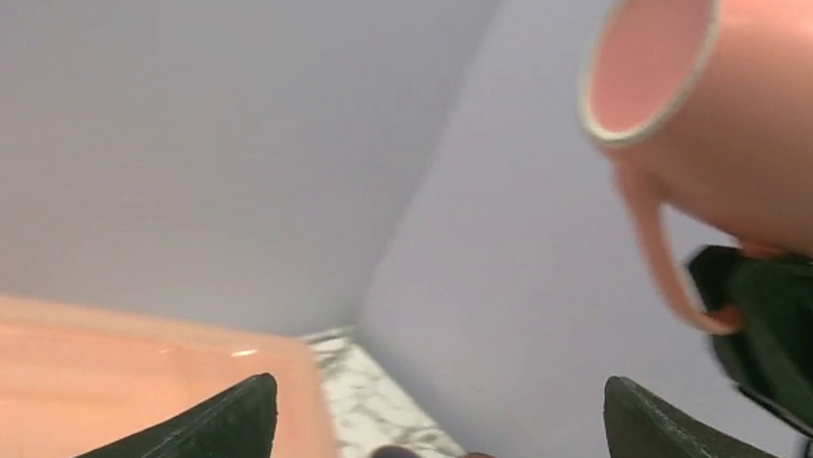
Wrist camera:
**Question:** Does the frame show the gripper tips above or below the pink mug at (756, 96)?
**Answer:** below

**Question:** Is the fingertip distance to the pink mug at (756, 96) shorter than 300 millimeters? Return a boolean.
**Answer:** true

